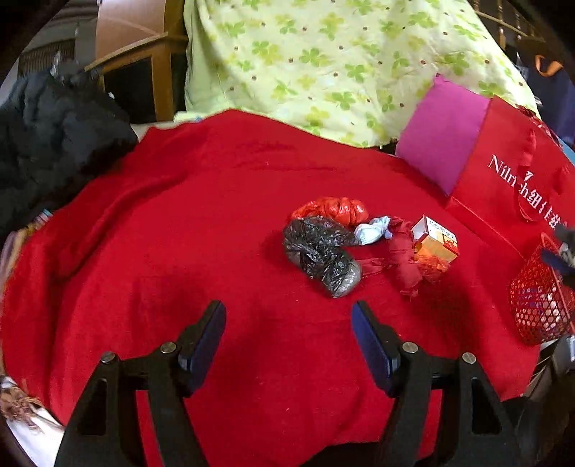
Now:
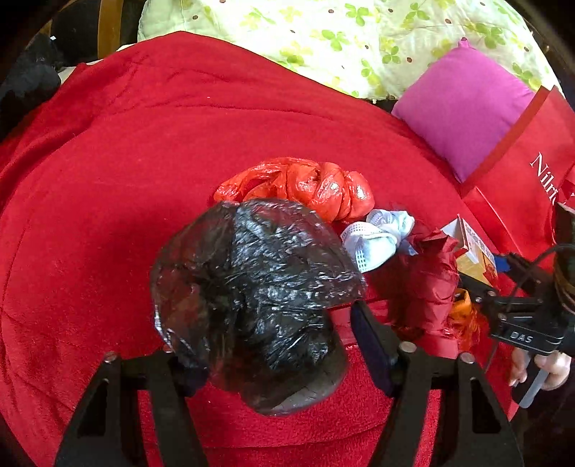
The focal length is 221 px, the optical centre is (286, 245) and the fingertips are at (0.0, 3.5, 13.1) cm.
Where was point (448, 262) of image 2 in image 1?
[406, 232]
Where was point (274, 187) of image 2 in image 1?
[319, 211]
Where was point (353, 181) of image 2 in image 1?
[355, 204]
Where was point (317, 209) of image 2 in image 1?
[339, 219]
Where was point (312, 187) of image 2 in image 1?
[336, 209]
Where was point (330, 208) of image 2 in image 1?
[345, 218]
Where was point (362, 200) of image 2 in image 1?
[360, 212]
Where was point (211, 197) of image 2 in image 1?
[289, 218]
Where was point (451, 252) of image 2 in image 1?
[408, 228]
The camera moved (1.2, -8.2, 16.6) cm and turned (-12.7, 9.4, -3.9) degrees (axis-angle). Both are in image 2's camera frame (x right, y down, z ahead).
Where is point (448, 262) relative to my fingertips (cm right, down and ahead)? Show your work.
Match in image 1: (406, 232)
Lens distortion: too large to triangulate
Estimated depth ≈ 11.8 cm
Right of the camera ≈ 10.9 cm
Down from the camera ≈ 1.1 cm
Offset = (right, down, depth) − fingertips = (10.9, 1.1, 11.8) − (0.0, 3.5, 13.1) = (10.9, -2.4, -1.3) cm
If I closed now, would that point be between the fingertips? no
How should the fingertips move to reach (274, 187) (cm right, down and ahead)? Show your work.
Match in image 1: (319, 211)
Lens distortion: small
With the camera's turn undone = (319, 211) rotated by (12.7, -9.4, 3.9) degrees = (287, 160)
Shift in y = 160 − 187 = -27 px
Pixels from centre = 160 − 245 = -85 px
Depth = (focal length × move down − pixels from centre × move ahead) ÷ shift = (221 × (-8.2) − (-85) × 16.6) ÷ (-27) = (-1812.2 − (-1411)) ÷ (-27) = -401.2 ÷ (-27) = 14.9 cm
Right of the camera = (x − centre x) × depth ÷ focal length = (274 − 286) × 14.9 ÷ 221 = -0.8 cm
Down from the camera = (y − centre y) × depth ÷ focal length = (187 − 245) × 14.9 ÷ 221 = -3.9 cm
Offset = (right, down, depth) − fingertips = (-0.8, -3.9, 14.9) − (0.0, 3.5, 13.1) = (-0.8, -7.4, 1.8) cm
If I closed now, would that point be between the fingertips? no
